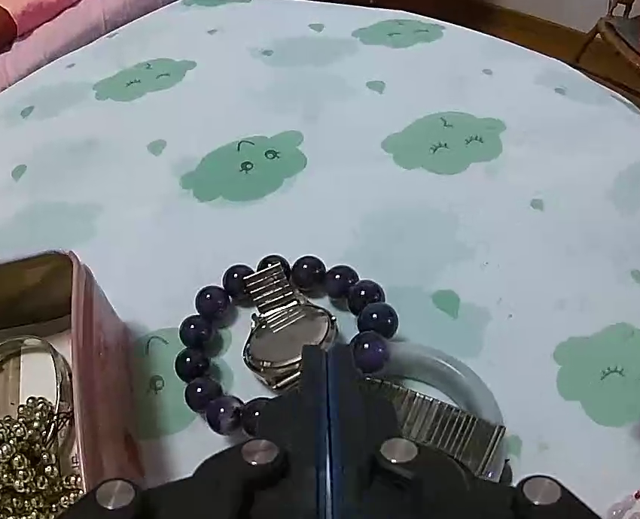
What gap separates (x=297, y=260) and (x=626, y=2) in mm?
1178

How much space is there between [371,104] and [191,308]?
15.6 cm

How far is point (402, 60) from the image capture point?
11.19 inches

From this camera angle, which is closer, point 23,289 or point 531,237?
point 23,289

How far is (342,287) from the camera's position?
0.588 feet

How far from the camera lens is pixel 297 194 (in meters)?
0.220

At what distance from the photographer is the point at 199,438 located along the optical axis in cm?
15.2

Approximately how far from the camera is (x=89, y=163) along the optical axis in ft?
0.775

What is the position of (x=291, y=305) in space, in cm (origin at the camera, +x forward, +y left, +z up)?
(17.6, 1.1, -1.8)

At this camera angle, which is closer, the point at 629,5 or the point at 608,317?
the point at 608,317

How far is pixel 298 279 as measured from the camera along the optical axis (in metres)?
0.184

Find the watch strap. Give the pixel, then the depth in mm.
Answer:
[446,424], 134 mm

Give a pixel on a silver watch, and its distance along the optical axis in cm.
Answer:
[288,340], 16.4 cm

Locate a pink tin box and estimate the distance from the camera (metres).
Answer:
(89, 321), 0.136 metres

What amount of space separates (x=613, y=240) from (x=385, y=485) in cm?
18.3

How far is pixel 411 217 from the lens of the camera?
210mm

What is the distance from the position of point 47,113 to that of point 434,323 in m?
0.274

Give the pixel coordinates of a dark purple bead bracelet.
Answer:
(208, 307)

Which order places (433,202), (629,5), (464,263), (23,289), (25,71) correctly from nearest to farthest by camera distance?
(23,289) < (464,263) < (433,202) < (25,71) < (629,5)

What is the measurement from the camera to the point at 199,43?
303mm

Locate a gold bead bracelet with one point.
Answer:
(25, 464)

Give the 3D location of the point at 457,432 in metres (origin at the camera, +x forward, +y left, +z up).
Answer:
(0.132, -0.042, -0.054)
